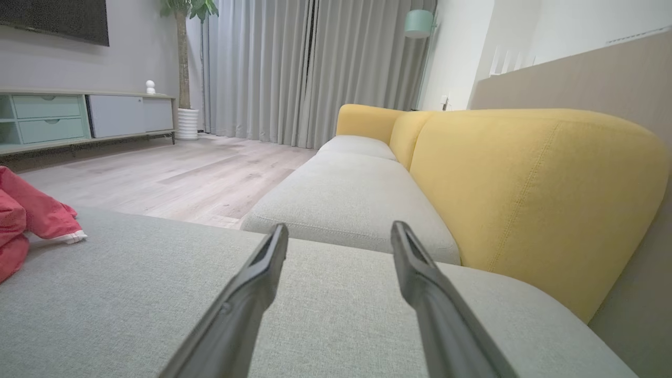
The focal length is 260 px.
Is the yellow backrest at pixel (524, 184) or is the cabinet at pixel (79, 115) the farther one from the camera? the cabinet
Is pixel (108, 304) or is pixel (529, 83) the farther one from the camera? pixel (529, 83)
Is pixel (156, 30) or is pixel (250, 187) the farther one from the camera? pixel (156, 30)
